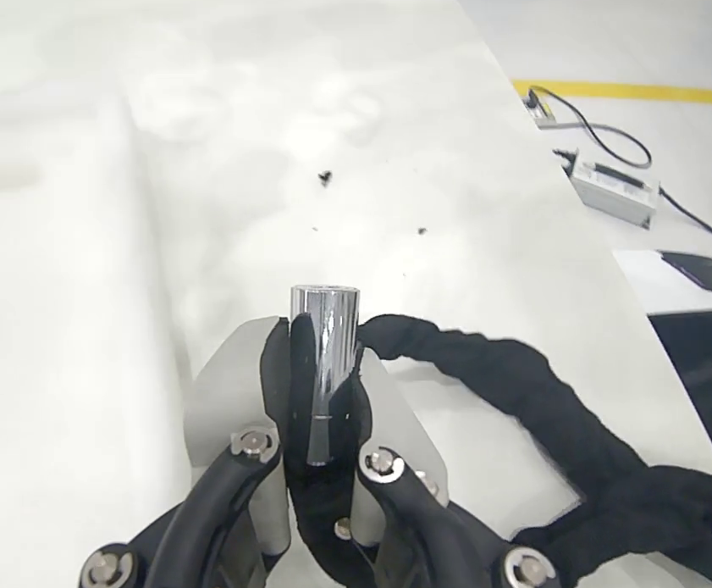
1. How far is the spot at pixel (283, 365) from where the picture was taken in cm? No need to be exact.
I'd estimate 11 cm.
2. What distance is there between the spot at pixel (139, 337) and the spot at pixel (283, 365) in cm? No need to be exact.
Around 10 cm, point to point.
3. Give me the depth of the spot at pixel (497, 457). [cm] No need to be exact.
The camera is 19 cm from the spot at pixel (497, 457).
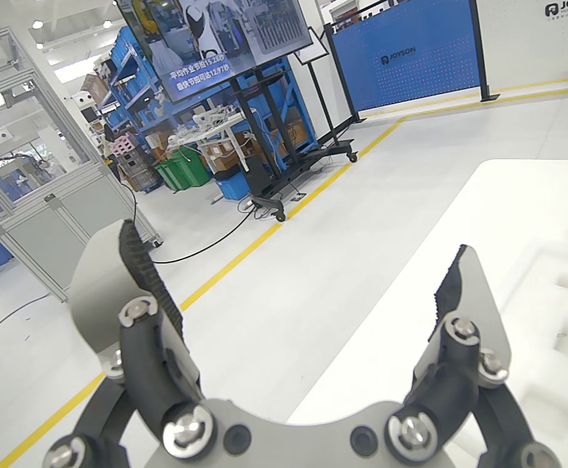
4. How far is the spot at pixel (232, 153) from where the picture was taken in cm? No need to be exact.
I'd estimate 302 cm.
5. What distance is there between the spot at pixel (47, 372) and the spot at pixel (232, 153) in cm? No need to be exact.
Around 225 cm, point to point.
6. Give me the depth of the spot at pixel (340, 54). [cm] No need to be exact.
The camera is 347 cm from the spot at pixel (340, 54).
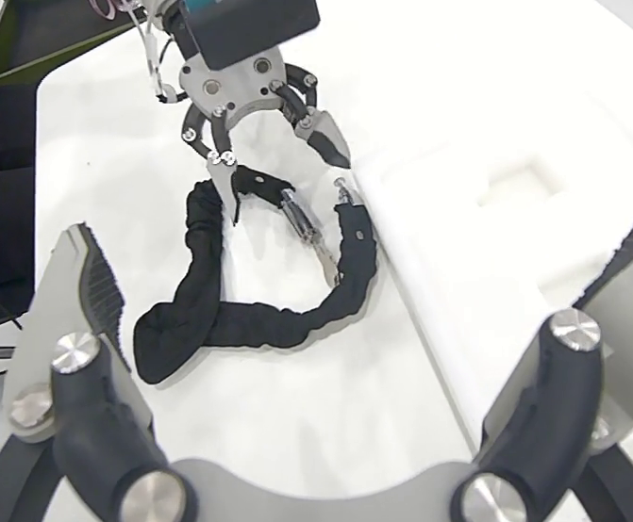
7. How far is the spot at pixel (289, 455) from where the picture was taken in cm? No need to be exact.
I'd estimate 32 cm.
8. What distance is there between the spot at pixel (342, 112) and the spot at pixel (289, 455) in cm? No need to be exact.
Around 29 cm, point to point.
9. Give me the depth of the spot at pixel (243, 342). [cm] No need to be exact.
The camera is 35 cm from the spot at pixel (243, 342).
